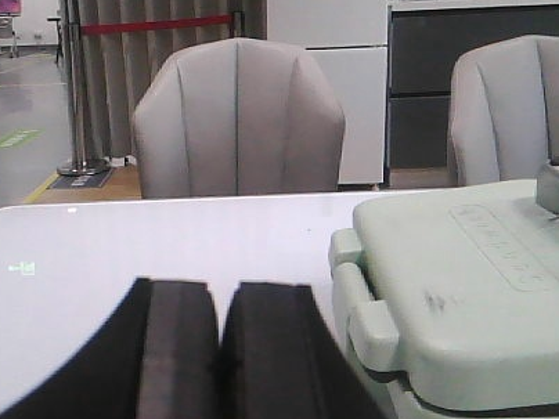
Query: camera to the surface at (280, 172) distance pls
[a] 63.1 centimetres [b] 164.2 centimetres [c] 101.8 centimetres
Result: b
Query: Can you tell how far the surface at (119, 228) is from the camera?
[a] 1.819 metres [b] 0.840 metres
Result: b
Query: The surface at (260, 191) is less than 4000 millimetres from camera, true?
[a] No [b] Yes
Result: b
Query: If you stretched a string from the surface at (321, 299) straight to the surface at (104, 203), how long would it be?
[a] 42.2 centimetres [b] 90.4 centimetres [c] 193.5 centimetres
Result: a
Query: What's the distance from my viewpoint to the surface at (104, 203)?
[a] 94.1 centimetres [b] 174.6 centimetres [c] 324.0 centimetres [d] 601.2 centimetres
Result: a
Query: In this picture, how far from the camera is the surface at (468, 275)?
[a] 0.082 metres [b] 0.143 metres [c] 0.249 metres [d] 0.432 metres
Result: d
